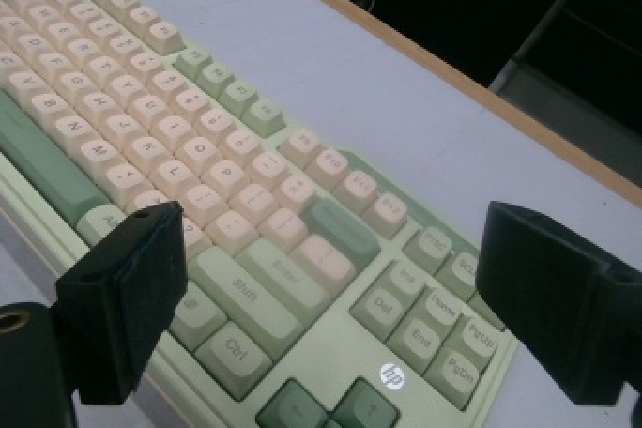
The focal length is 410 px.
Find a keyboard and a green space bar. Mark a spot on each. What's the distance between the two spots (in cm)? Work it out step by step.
Keyboard: pixel (336, 338), depth ≈ 16.2 cm
Green space bar: pixel (70, 190), depth ≈ 16.4 cm
Offset in the image plane ≈ 12.3 cm
Depth offset = 16.4 − 16.2 = 0.2 cm
Straight-line distance = √(offset in the image plane² + depth offset²) = √(12.3² + 0.2²) = 12.3 cm
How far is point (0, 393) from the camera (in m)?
0.050
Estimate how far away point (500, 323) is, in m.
0.184
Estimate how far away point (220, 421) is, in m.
0.134
